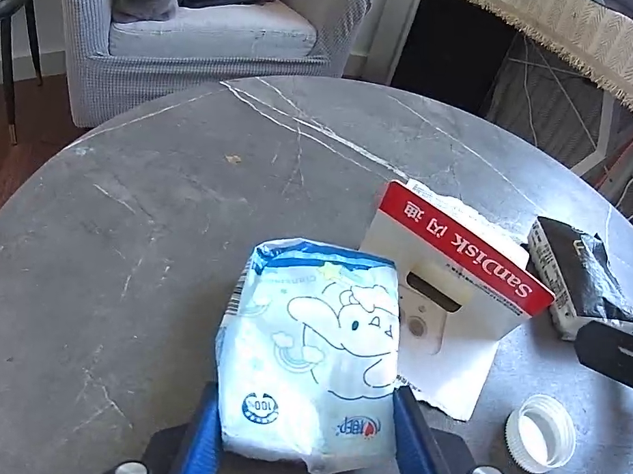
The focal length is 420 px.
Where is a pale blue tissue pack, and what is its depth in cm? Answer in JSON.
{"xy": [311, 355], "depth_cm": 12.3}
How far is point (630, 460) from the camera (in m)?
0.143
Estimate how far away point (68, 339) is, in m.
0.129
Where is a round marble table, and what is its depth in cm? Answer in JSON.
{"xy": [93, 260], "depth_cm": 15.1}
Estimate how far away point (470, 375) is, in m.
0.156
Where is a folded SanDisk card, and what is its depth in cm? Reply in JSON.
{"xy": [455, 280], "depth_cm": 16.0}
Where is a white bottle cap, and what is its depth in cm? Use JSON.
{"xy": [540, 434], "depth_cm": 14.3}
